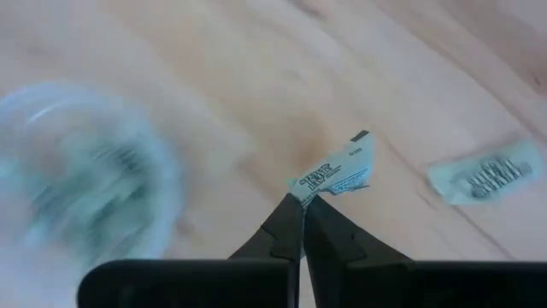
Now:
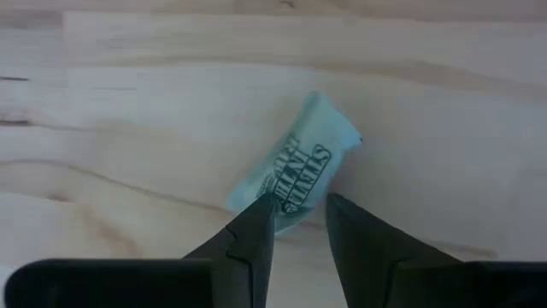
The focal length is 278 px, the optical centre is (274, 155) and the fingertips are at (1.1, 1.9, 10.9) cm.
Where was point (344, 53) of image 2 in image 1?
out of view
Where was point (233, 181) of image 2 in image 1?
[440, 158]
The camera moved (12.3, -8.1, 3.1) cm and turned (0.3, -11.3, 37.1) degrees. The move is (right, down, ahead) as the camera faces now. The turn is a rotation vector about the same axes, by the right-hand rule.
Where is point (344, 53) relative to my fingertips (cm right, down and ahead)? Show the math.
Same point in image 1: out of view, so can't triangulate
Estimated depth ≈ 9.7 cm
Right of the camera = (x − centre x) × depth ÷ focal length = (344 − 274) × 9.7 ÷ 278 = 2.4 cm
Down from the camera = (y − centre y) × depth ÷ focal length = (53 − 155) × 9.7 ÷ 278 = -3.6 cm
Offset = (right, down, depth) − fingertips = (2.4, -3.6, 9.7) − (1.1, 1.9, 10.9) = (1.3, -5.5, -1.2) cm
Would the fingertips close on that exact spot? no
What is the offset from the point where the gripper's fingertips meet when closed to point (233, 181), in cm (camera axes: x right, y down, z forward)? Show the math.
Same point in image 1: (440, 158)
Lens distortion: small
With the camera's turn undone = (440, 158) rotated by (-0.3, 11.3, -37.1) degrees = (483, 26)
Disparity in x = 483 − 233 = 250 px
Pixels from centre = 483 − 274 = 209 px
Depth = (focal length × move right − pixels from centre × move ahead) ÷ disparity = (278 × 12.3 − 209 × 3.1) ÷ 250 = (3419.4 − 647.9) ÷ 250 = 2771.5 ÷ 250 = 11.1 cm
Right of the camera = (x − centre x) × depth ÷ focal length = (233 − 274) × 11.1 ÷ 278 = -1.6 cm
Down from the camera = (y − centre y) × depth ÷ focal length = (181 − 155) × 11.1 ÷ 278 = 1.0 cm
Offset = (right, down, depth) − fingertips = (-1.6, 1.0, 11.1) − (1.1, 1.9, 10.9) = (-2.7, -0.9, 0.2) cm
Would the fingertips close on that exact spot? maybe
